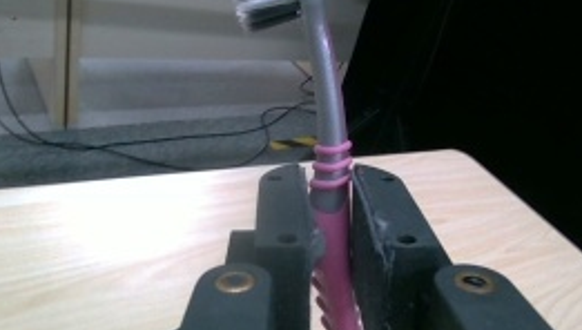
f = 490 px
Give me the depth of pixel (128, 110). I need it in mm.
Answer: 1735 millimeters.
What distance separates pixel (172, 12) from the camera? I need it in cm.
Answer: Somewhere near 146.3 centimeters.
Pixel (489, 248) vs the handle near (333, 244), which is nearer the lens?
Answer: the handle near (333, 244)
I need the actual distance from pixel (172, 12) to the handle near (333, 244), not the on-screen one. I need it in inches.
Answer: The distance is about 58.7 inches.
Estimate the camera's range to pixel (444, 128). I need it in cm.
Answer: It's 147.5 centimeters away.
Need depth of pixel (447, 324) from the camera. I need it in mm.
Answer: 67 millimeters, roughly.
